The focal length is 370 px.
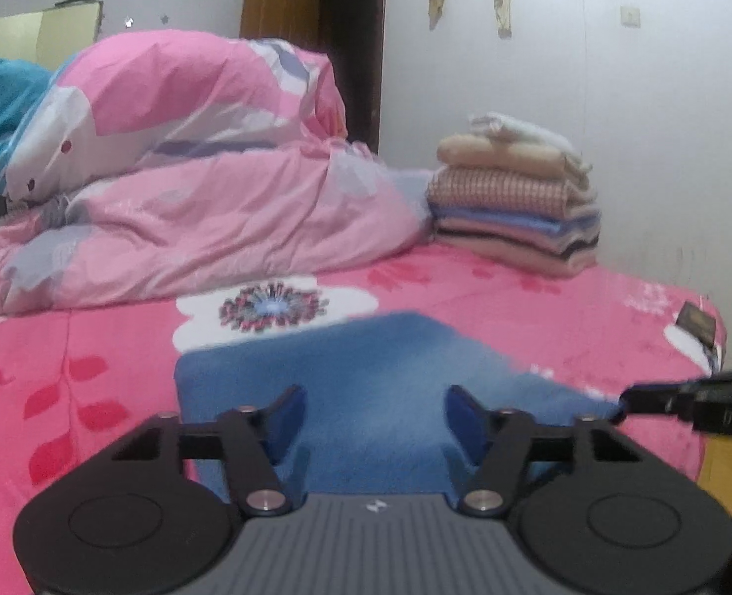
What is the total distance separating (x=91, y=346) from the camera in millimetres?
325

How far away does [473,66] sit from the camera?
1461 millimetres

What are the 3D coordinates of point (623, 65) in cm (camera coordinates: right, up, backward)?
(96.8, 89.3, -93.5)

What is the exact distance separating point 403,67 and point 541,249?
1727 mm

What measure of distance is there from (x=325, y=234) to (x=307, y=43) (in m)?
2.436

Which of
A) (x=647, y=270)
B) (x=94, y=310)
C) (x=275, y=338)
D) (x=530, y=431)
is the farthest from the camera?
(x=647, y=270)

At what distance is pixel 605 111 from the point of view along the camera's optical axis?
3.515ft

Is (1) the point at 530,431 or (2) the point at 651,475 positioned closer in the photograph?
(2) the point at 651,475

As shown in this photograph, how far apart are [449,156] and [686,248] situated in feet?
3.506

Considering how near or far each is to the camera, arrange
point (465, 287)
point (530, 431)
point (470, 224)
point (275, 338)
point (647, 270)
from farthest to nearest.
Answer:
point (647, 270) > point (470, 224) > point (465, 287) > point (275, 338) > point (530, 431)

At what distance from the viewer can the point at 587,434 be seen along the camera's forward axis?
76mm

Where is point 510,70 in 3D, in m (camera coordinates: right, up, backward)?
(0.632, 1.012, -1.327)

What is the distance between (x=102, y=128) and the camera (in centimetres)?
45.7

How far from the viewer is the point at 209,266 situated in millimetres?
469

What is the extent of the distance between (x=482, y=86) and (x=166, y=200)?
1.527 meters

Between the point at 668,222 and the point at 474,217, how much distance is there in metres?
0.983

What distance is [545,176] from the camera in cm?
51.4

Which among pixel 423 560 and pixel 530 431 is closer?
pixel 423 560

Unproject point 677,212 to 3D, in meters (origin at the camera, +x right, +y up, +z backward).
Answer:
(1.129, 0.319, -0.959)

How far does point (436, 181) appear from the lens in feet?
2.239

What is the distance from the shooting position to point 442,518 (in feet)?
0.179

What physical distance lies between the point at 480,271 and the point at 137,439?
571mm

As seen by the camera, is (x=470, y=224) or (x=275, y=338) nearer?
(x=275, y=338)
